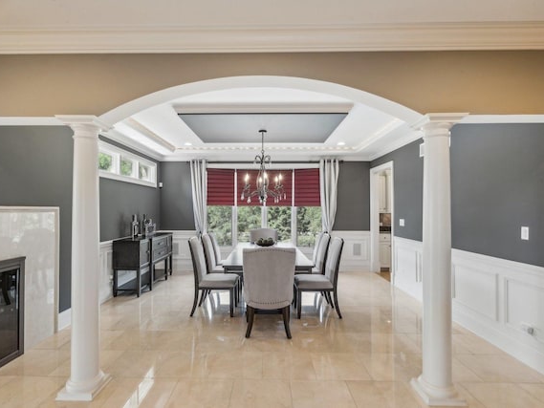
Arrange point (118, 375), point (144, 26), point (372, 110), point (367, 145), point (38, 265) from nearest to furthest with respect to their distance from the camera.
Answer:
point (144, 26) → point (118, 375) → point (38, 265) → point (372, 110) → point (367, 145)

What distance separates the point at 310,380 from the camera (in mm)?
2451

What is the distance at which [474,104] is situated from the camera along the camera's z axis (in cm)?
223

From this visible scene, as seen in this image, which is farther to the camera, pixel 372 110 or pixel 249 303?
pixel 372 110

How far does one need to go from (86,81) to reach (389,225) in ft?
21.4

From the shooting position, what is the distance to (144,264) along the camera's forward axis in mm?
4776

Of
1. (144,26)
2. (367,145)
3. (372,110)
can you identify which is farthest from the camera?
(367,145)

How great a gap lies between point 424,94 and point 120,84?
2247mm

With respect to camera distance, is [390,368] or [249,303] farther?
[249,303]

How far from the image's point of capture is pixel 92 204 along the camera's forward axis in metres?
2.24

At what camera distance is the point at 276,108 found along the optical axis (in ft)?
12.3

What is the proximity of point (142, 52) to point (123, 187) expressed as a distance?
130 inches

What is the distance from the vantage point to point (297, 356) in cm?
283

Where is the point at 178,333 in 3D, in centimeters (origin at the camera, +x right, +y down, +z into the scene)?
(-103, 143, 329)

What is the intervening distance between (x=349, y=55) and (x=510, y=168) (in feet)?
6.58

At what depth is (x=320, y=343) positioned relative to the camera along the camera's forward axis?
3.11m

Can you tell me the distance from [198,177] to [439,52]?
17.1 ft

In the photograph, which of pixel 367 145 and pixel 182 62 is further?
pixel 367 145

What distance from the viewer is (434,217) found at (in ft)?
7.35

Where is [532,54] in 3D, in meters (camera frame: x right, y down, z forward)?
(1.84, -1.06, 2.22)

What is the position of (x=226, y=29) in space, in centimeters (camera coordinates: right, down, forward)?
(-33, -123, 212)

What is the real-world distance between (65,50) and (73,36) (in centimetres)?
12

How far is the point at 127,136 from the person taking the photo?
188 inches
